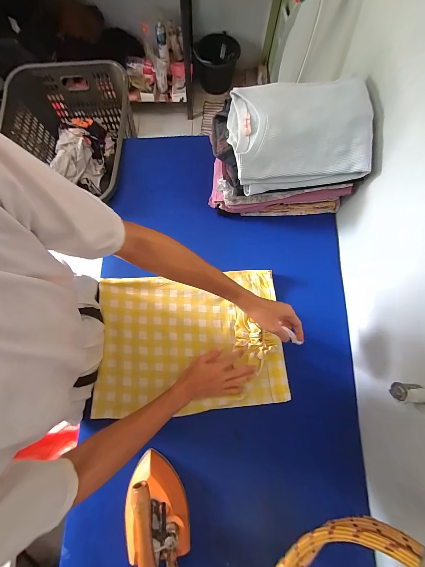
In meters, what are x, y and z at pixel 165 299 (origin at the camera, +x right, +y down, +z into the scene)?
(-0.126, 0.045, 0.597)

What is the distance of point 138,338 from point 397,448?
58.2 cm

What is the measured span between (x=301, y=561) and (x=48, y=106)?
58.56 inches

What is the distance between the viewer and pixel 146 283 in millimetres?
604

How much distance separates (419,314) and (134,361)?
2.192ft

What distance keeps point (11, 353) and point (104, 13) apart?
2.30 metres

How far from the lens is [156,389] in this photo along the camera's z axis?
0.54 meters

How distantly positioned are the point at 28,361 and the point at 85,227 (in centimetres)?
16.2

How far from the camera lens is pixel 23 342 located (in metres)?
0.23

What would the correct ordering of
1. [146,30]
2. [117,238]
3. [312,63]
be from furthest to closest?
1. [146,30]
2. [312,63]
3. [117,238]

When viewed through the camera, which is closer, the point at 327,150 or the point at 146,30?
the point at 327,150

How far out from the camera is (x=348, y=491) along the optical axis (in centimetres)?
44.9

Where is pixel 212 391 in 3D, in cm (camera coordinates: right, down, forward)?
(-0.2, 24.4, 50.0)

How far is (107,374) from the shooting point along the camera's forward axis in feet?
1.75

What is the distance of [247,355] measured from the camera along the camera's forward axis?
1.819 feet

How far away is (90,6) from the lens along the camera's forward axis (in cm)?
154.7

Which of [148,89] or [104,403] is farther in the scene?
[148,89]

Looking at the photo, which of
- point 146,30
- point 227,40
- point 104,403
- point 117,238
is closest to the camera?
point 117,238

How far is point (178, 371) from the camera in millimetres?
554

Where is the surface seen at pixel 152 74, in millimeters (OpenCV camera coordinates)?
(-424, -1421, 1618)

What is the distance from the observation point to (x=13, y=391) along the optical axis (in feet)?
0.71

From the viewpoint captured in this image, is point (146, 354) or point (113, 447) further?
point (146, 354)

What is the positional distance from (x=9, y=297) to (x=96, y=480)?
0.962ft
